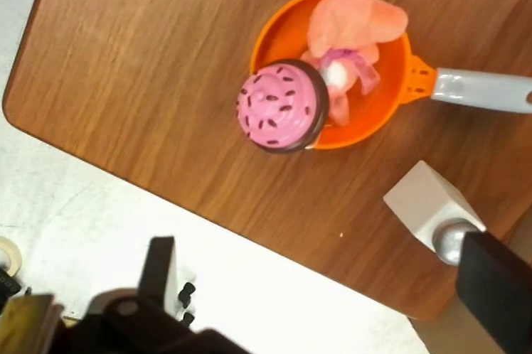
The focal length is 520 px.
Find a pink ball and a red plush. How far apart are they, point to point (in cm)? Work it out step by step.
Pink ball: at (277, 106), depth ≈ 25.5 cm
Red plush: at (350, 20), depth ≈ 26.2 cm
Offset across the image ≈ 5.8 cm
Depth offset = 26.2 − 25.5 = 0.7 cm
Distance = √(offset across the image² + depth offset²) = √(5.8² + 0.7²) = 5.8 cm
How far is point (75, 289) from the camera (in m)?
1.302
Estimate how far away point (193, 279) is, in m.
1.256
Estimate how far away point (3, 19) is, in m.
1.057
